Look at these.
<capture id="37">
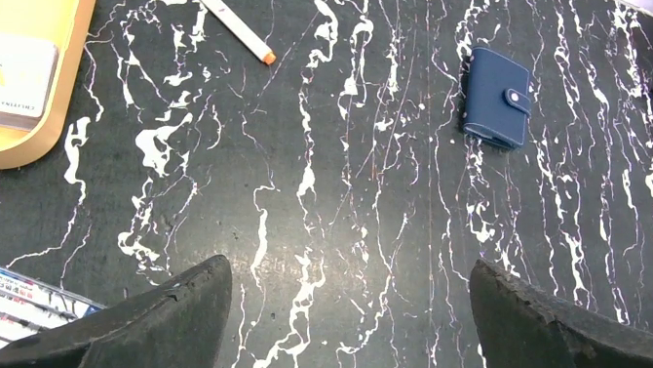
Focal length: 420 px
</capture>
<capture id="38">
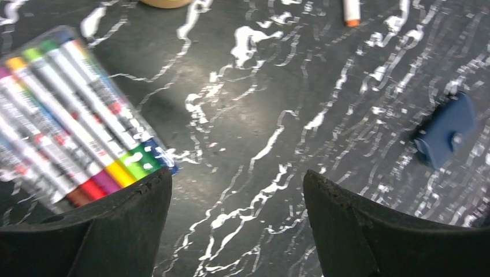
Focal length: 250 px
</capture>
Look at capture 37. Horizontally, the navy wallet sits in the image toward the right.
